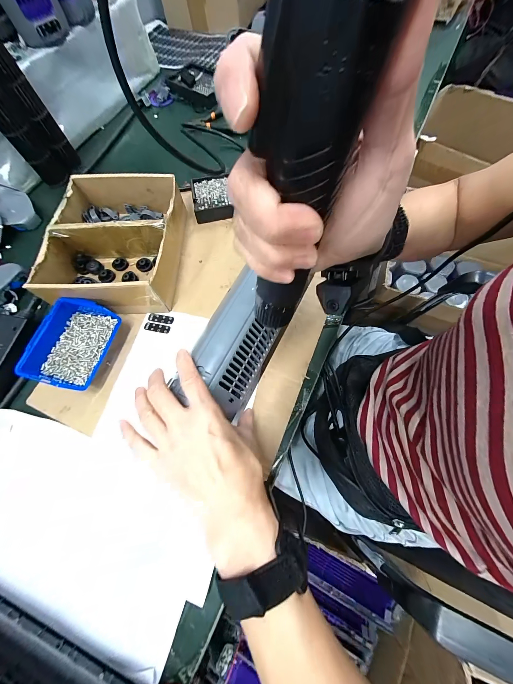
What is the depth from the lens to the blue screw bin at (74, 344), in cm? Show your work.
Edges: (91, 301), (48, 384)
Actual size across the view ≈ 12.6 cm
Apparent size = √((91 − 48)² + (384 − 301)²) = 93 px
Focal length ≈ 250 px
Distance from the camera = focal length × actual size ÷ apparent size = 250 × 12.6 ÷ 93 = 33.9 cm
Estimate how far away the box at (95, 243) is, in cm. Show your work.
Edges: (41, 243), (184, 243)
Actual size across the view ≈ 21.4 cm
Apparent size = 184 − 41 = 143 px
Distance from the camera = focal length × actual size ÷ apparent size = 250 × 21.4 ÷ 143 = 37.4 cm
